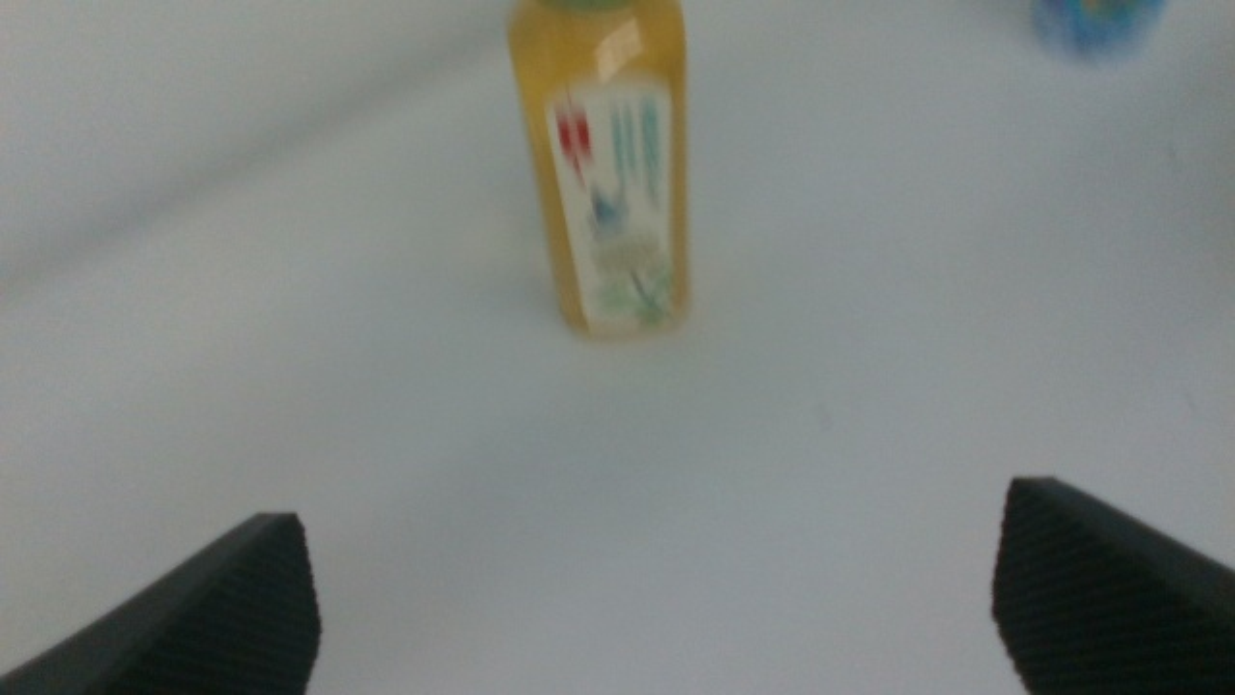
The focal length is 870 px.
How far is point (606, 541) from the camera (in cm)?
34.1
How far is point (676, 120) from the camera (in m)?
0.313
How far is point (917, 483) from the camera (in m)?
0.343
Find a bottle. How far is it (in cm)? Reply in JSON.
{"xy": [599, 49], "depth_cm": 28.7}
